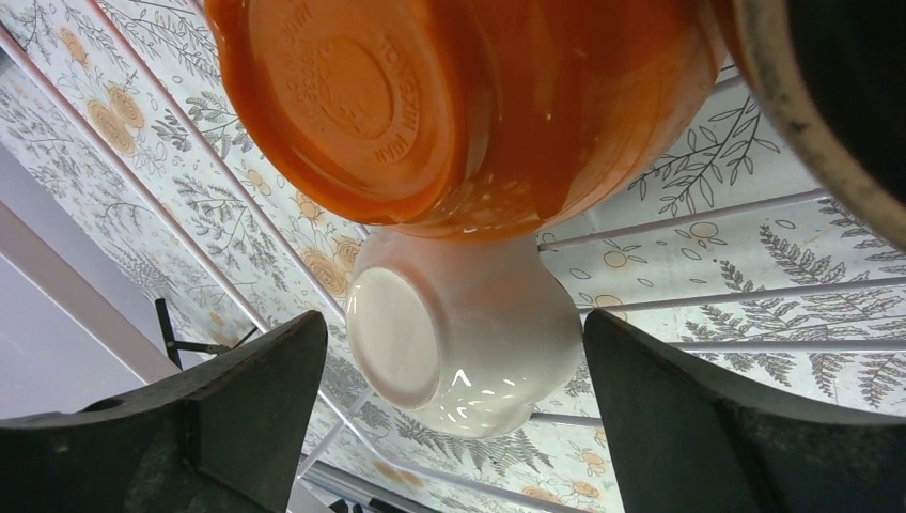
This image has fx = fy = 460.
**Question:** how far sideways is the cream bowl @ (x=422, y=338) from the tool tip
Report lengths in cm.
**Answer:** Left 1.0 centimetres.

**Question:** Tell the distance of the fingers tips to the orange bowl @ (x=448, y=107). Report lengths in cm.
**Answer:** Around 8.9 centimetres.

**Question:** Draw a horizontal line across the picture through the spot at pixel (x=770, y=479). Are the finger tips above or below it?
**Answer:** Above.

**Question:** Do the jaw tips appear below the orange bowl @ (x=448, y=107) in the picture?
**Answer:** Yes.

